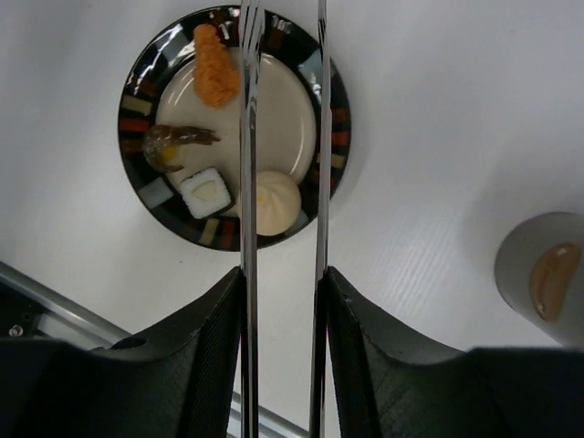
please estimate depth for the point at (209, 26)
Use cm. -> Estimated at 31.4 centimetres.
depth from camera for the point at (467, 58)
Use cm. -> The point at (467, 58) sits about 31.7 centimetres away.
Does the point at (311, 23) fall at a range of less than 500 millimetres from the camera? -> Yes
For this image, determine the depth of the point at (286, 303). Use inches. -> The depth is 14.6 inches.
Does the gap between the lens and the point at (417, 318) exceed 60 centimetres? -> No
